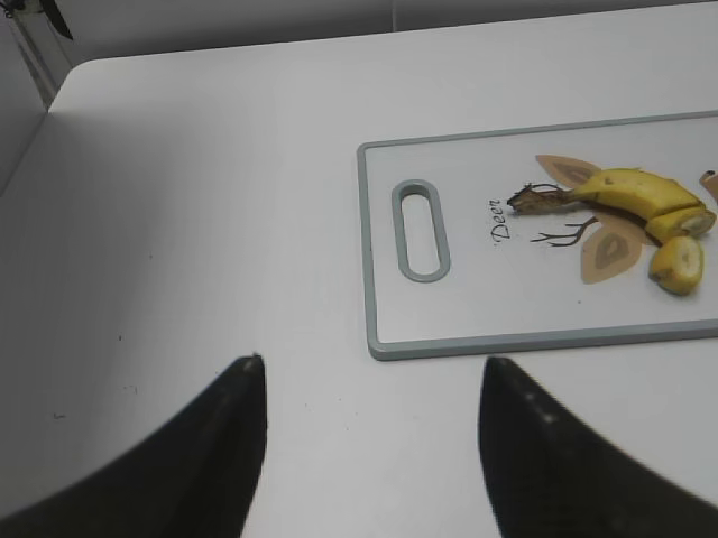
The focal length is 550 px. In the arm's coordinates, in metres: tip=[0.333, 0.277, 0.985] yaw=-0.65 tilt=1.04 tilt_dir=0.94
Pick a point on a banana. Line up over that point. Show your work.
Banana: pixel (677, 263)
Spot straight below the gripper: below the image
Offset right in the image: about 0.210 m
Offset up in the image: about 0.190 m
Image right, in the arm's axes = (cos(yaw), sin(yaw)) = (cos(-0.65), sin(-0.65)) = (0.796, -0.605)
Image up, in the arm's axes = (-sin(yaw), cos(yaw)) = (0.605, 0.796)
Move = offset right * image right + offset up * image up = 0.210 * (0.796, -0.605) + 0.190 * (0.605, 0.796) = (0.282, 0.024) m
Goal = tip + move = (0.333, 0.277) + (0.282, 0.024) = (0.615, 0.301) m
Length of the move = sqrt(0.282^2 + 0.024^2) = 0.283 m
Lined up already (within 0.02 m)? 0.283 >= 0.02, so no
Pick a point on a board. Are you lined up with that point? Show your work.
Board: pixel (502, 290)
Spot straight below the gripper: below the image
Offset right in the image: about 0.094 m
Offset up in the image: about 0.185 m
Image right, in the arm's axes = (cos(yaw), sin(yaw)) = (cos(-0.65), sin(-0.65)) = (0.796, -0.605)
Image up, in the arm's axes = (-sin(yaw), cos(yaw)) = (0.605, 0.796)
Move = offset right * image right + offset up * image up = 0.094 * (0.796, -0.605) + 0.185 * (0.605, 0.796) = (0.187, 0.090) m
Goal = tip + move = (0.333, 0.277) + (0.187, 0.090) = (0.520, 0.367) m
Length of the move = sqrt(0.187^2 + 0.090^2) = 0.208 m
Lined up (within 0.02 m)? 0.208 >= 0.02, so no
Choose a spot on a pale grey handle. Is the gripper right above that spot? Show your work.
Pale grey handle: pixel (410, 187)
Spot straight below the gripper: below the image
Offset right in the image: about 0.031 m
Offset up in the image: about 0.299 m
Image right, in the arm's axes = (cos(yaw), sin(yaw)) = (cos(-0.65), sin(-0.65)) = (0.796, -0.605)
Image up, in the arm's axes = (-sin(yaw), cos(yaw)) = (0.605, 0.796)
Move = offset right * image right + offset up * image up = 0.031 * (0.796, -0.605) + 0.299 * (0.605, 0.796) = (0.206, 0.219) m
Goal = tip + move = (0.333, 0.277) + (0.206, 0.219) = (0.539, 0.496) m
Length of the move = sqrt(0.206^2 + 0.219^2) = 0.301 m
Lined up (within 0.02 m)? 0.301 >= 0.02, so no
